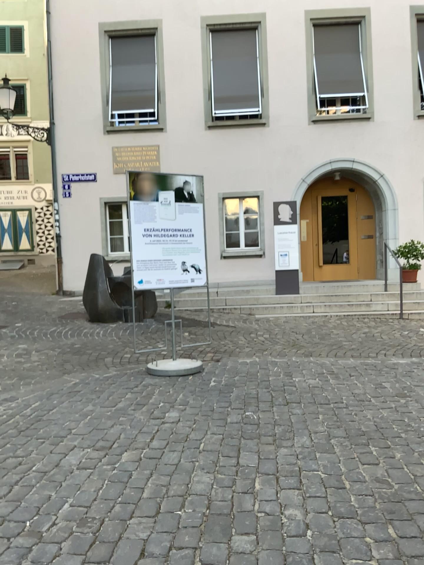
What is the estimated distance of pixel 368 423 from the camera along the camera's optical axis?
3316 millimetres

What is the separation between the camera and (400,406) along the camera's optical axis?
3652 mm

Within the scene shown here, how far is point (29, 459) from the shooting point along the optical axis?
284 cm

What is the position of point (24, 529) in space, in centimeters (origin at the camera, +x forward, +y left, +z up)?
(214, 85, -115)

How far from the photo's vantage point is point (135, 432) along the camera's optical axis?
322 centimetres

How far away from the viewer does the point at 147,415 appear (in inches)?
141

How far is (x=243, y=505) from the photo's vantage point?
90.4 inches

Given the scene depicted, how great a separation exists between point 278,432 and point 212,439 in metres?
0.46

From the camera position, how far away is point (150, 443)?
304 centimetres

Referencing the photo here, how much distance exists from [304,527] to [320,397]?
1897 mm

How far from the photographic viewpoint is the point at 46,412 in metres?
3.64

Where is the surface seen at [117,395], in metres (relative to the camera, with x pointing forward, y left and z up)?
(4.09, 0.81, -1.02)

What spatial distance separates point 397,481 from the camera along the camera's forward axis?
2512 mm

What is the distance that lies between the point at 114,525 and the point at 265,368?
2.89 m

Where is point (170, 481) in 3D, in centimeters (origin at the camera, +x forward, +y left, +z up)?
(255, 22, -110)
